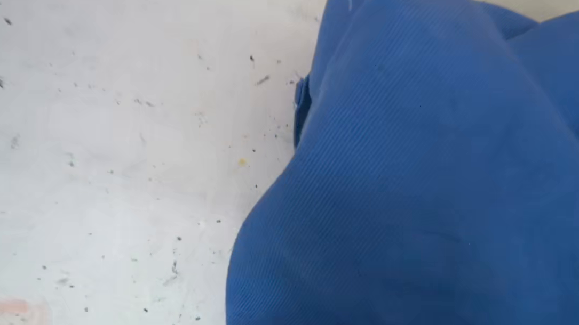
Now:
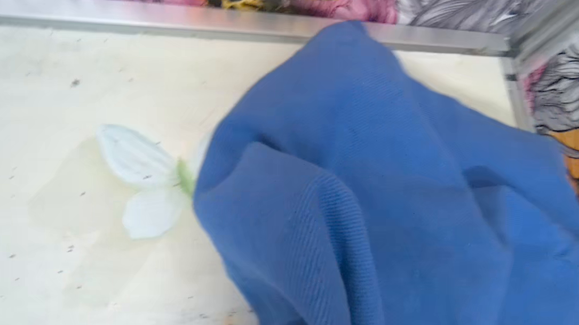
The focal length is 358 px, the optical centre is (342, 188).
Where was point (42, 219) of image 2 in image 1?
out of view
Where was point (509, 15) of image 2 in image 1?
out of view
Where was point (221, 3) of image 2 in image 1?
out of view
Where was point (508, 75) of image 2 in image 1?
out of view
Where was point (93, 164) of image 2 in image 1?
out of view
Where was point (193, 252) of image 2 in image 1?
out of view
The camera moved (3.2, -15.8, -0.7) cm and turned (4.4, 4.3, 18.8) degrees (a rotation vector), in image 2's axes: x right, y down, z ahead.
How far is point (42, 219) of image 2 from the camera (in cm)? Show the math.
Same point in image 1: out of view, so can't triangulate
Estimated depth ≈ 23.7 cm
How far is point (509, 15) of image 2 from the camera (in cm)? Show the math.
Same point in image 1: out of view, so can't triangulate
Estimated depth ≈ 41.6 cm
